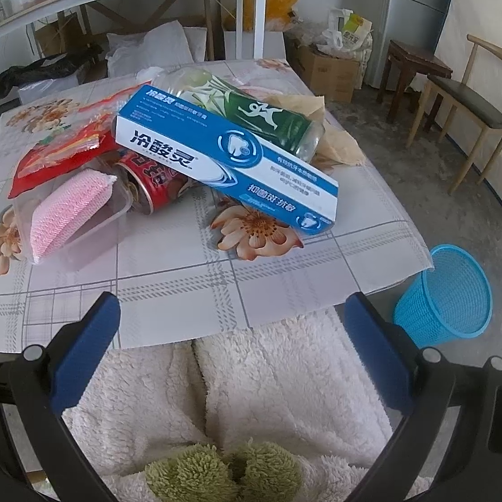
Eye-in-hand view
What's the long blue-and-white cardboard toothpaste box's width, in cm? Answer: 5.7
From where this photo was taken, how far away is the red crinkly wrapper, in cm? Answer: 21.2
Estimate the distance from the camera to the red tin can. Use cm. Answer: 22.3
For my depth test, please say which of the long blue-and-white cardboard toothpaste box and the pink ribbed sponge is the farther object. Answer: long blue-and-white cardboard toothpaste box
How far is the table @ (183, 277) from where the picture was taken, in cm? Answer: 22.1
